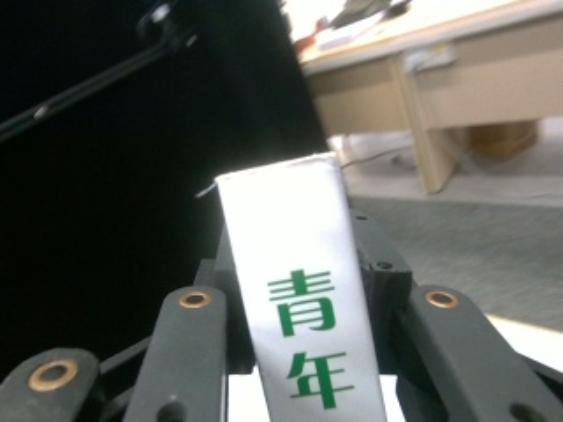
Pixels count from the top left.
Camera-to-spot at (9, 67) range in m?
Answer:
0.99
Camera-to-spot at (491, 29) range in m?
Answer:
1.24
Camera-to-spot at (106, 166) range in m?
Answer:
1.17
